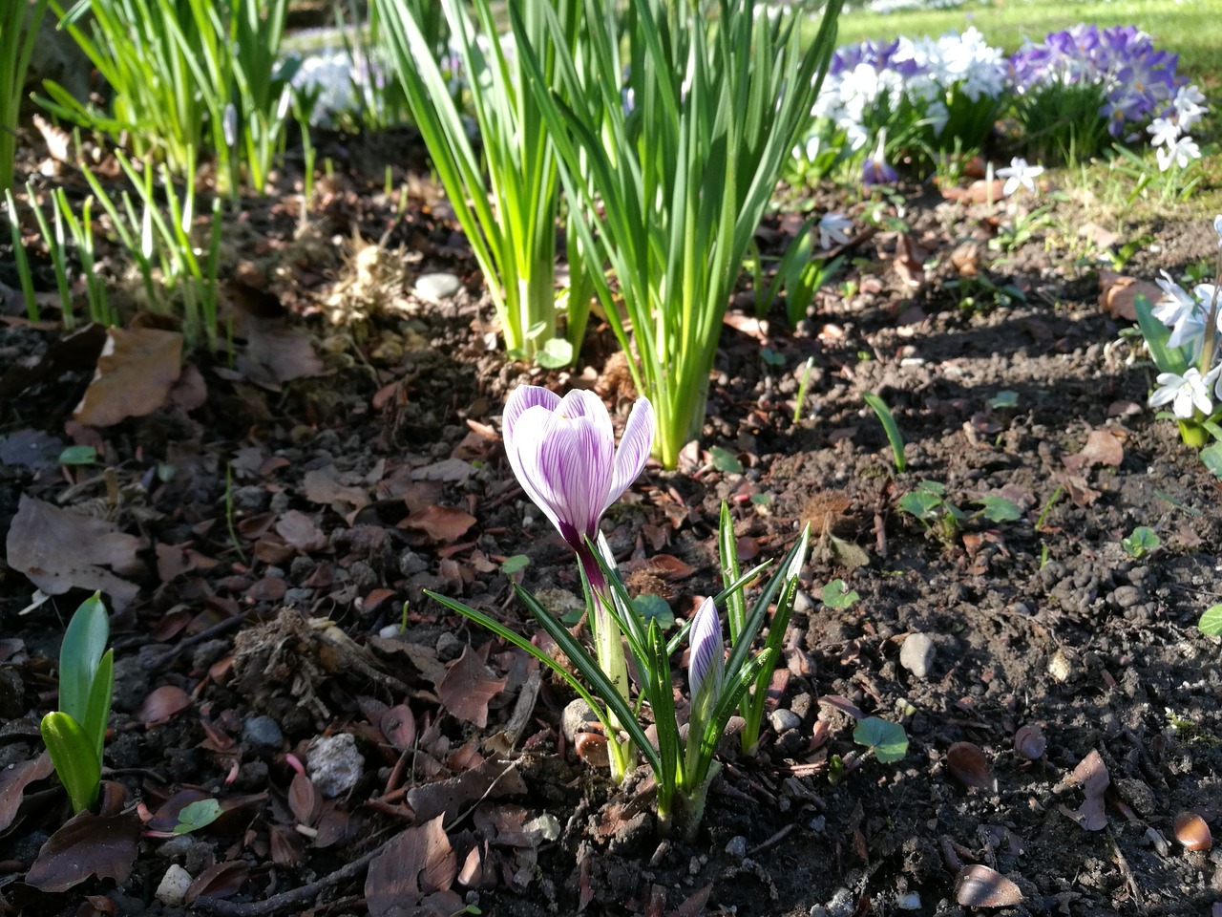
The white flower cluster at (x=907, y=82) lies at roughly 0.97 meters from the camera.
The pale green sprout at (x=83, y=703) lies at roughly 0.42 meters from the camera.
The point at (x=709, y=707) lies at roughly 0.39 meters from the camera.
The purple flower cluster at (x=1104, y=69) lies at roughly 0.96 meters from the camera.
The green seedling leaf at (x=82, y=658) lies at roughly 0.42 meters from the camera.
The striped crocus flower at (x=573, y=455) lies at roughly 0.36 meters from the camera.
